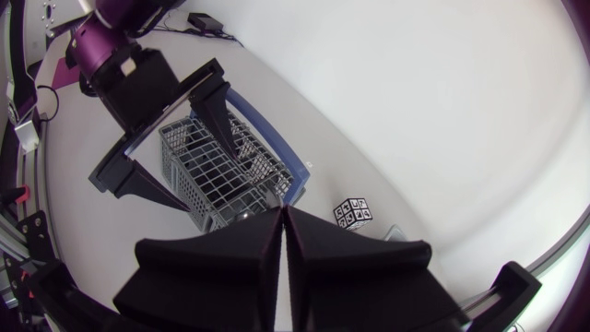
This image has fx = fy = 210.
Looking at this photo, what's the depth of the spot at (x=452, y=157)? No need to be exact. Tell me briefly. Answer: Maybe 54 centimeters.
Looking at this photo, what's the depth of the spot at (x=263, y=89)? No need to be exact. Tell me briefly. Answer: Maybe 74 centimeters.
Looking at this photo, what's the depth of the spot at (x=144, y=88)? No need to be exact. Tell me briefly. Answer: Maybe 9 centimeters.
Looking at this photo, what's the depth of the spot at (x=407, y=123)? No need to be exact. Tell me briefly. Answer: Maybe 62 centimeters.
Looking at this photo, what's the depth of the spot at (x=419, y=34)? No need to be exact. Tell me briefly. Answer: Maybe 49 centimeters.
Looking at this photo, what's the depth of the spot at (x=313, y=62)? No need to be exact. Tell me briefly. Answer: Maybe 77 centimeters.
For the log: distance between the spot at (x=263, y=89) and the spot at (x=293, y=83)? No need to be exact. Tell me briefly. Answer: 18 centimeters
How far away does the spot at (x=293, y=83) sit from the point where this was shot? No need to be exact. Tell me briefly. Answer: Somewhere near 87 centimeters.
